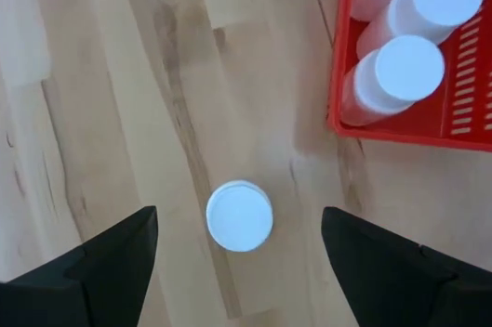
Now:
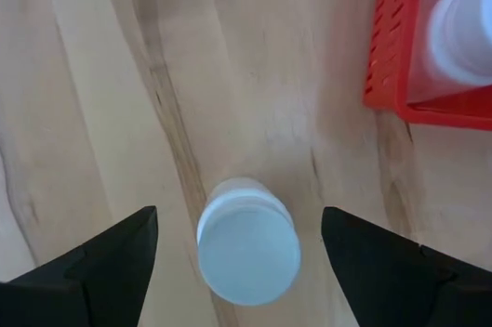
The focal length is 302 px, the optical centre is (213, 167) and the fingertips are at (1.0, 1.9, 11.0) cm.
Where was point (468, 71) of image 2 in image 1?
[379, 105]
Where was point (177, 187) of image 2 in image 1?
[191, 187]
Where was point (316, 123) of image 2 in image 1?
[293, 140]
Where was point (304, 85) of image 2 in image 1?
[285, 113]
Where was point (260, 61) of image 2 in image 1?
[253, 97]
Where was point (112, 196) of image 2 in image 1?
[142, 193]
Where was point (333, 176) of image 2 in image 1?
[306, 180]
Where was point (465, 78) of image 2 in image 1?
[379, 109]
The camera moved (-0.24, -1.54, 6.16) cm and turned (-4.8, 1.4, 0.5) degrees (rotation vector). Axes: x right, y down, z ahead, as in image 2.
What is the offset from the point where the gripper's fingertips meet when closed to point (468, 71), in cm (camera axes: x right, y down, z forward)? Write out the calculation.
In image 1: (379, 105)
Lens distortion: small
Without the rotation = (379, 105) rotated by (4.8, -1.4, -0.5) degrees = (372, 78)
Disparity in x = 372 - 468 = -96 px
Pixels from centre = 372 - 213 = 159 px
Depth = (focal length · move right - pixels from centre · move ahead) / disparity = (302 · (-0.24) - 159 · 6.16) / (-96) = (-72.48 - 979.44) / (-96) = -1051.92 / (-96) = 11.0 cm
Right of the camera = (x - centre x) · depth / focal length = (468 - 213) · 11.0 / 302 = 9.3 cm
Down from the camera = (y - centre y) · depth / focal length = (71 - 167) · 11.0 / 302 = -3.5 cm
Offset = (right, down, depth) - fingertips = (9.3, -3.5, 11.0) - (1.0, 1.9, 11.0) = (8.3, -5.4, 0.0) cm
Between the fingers? no
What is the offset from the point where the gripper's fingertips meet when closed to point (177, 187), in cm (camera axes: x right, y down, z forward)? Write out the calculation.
In image 1: (191, 187)
Lens distortion: small
Without the rotation = (191, 187) rotated by (4.8, -1.4, -0.5) degrees = (184, 162)
Disparity in y = 162 - 187 = -25 px
Pixels from centre = 162 - 167 = -5 px
Depth = (focal length · move down - pixels from centre · move ahead) / disparity = (302 · (-1.54) - (-5) · 6.16) / (-25) = (-465.08 - (-30.8)) / (-25) = -434.28 / (-25) = 17.4 cm
Right of the camera = (x - centre x) · depth / focal length = (177 - 213) · 17.4 / 302 = -2.1 cm
Down from the camera = (y - centre y) · depth / focal length = (187 - 167) · 17.4 / 302 = 1.2 cm
Offset = (right, down, depth) - fingertips = (-2.1, 1.2, 17.4) - (1.0, 1.9, 11.0) = (-3.1, -0.7, 6.4) cm
Between the fingers? no
